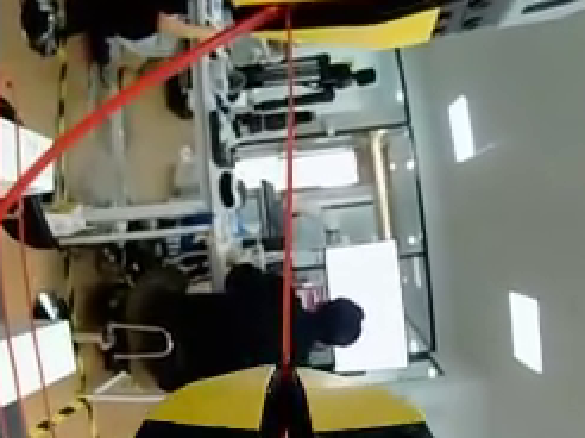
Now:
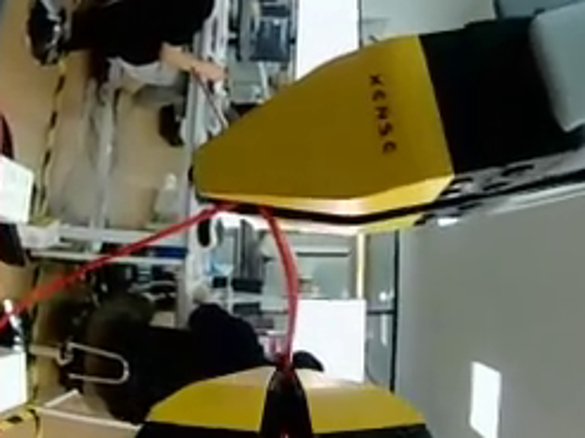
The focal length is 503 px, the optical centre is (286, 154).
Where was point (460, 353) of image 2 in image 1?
[494, 285]
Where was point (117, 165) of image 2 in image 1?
[131, 144]
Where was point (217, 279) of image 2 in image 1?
[246, 240]
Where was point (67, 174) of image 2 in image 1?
[83, 160]
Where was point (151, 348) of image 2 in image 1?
[189, 319]
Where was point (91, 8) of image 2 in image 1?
out of view
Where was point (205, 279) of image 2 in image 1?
[235, 241]
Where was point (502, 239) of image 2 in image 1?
[522, 164]
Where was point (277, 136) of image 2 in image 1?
out of view
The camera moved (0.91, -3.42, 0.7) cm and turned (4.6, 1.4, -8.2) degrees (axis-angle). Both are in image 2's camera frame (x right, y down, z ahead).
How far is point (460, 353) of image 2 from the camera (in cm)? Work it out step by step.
Match in image 1: (494, 285)
Lens distortion: too large to triangulate
Depth ≈ 404.2 cm
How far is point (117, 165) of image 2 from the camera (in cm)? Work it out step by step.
Match in image 1: (131, 144)
Lens distortion: too large to triangulate
Depth ≈ 312.4 cm
